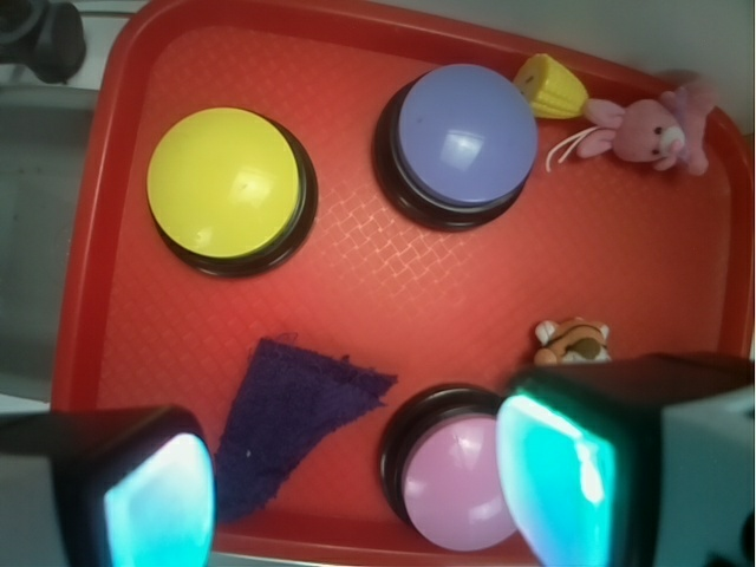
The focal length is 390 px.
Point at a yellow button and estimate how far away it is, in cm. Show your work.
Position in the image: (221, 176)
Opposite edges: (148, 183), (298, 183)
Apparent size = 298 − 148 = 150 px
True size ≈ 7.0 cm
Distance = focal length × true size / apparent size = 390 × 7.0 / 150 = 18.2 cm
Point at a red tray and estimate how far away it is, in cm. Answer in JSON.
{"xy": [636, 248], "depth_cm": 23.0}
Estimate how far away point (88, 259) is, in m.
0.189
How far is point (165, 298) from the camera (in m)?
0.205
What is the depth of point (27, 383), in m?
0.233
